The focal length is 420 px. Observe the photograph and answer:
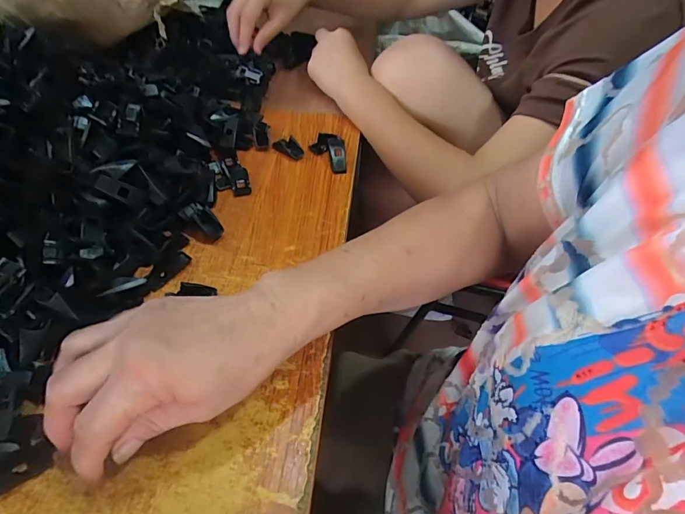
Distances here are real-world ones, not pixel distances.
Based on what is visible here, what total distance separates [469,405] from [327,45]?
477 mm

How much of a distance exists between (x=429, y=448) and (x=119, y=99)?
447 millimetres

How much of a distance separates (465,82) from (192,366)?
494 mm

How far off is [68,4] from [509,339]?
0.702 meters

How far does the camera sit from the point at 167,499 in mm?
251

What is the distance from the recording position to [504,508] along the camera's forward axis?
22.1 centimetres

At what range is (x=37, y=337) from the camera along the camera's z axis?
29.4 cm

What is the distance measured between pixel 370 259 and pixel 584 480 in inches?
6.64

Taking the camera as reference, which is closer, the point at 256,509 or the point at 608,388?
the point at 608,388

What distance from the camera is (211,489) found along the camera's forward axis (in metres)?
0.255

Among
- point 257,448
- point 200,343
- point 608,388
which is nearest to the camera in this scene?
point 608,388

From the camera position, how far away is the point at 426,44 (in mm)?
514

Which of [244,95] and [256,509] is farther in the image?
[244,95]

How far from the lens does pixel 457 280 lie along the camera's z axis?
1.078ft

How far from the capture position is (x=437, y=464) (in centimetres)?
31.7

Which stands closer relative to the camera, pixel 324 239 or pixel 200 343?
pixel 200 343

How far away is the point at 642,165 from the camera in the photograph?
0.623 ft

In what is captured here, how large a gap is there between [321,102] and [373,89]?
7.8 cm

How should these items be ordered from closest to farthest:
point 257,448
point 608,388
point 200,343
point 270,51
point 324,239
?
point 608,388 → point 200,343 → point 257,448 → point 324,239 → point 270,51

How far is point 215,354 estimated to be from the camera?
0.748 ft

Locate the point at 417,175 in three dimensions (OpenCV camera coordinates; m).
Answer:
(0.086, -0.094, 0.482)

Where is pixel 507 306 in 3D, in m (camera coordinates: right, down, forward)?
(0.104, 0.031, 0.264)

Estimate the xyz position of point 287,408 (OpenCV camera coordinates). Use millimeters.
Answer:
(-38, 105, 290)
